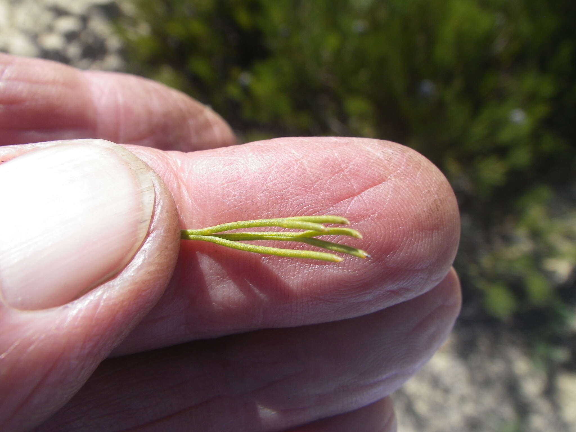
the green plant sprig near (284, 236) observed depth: 0.05 metres
